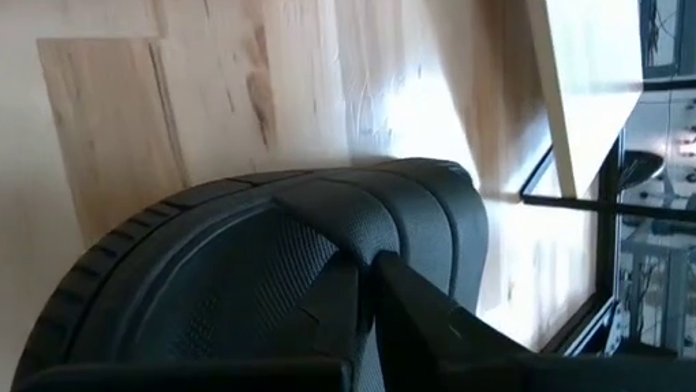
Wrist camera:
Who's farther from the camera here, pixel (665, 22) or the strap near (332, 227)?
pixel (665, 22)
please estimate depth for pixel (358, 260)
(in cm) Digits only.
9.8
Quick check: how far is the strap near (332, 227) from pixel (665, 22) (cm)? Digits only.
332.3
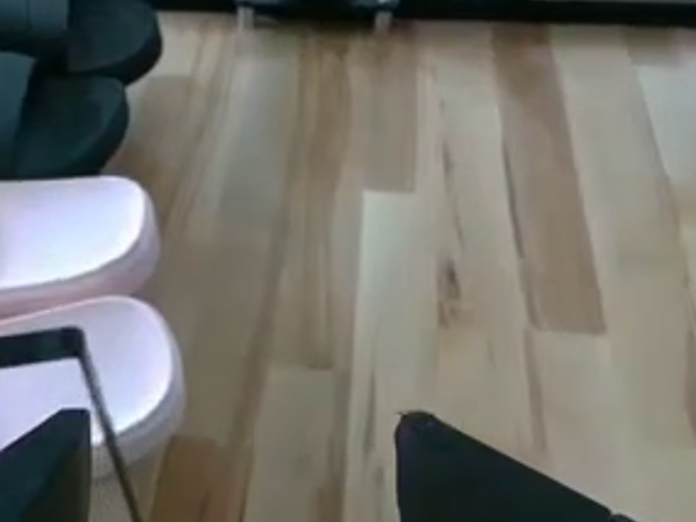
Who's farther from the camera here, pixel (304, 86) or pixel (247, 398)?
pixel (304, 86)
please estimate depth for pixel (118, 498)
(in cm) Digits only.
30.6
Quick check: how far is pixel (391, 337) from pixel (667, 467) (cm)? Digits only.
14.3
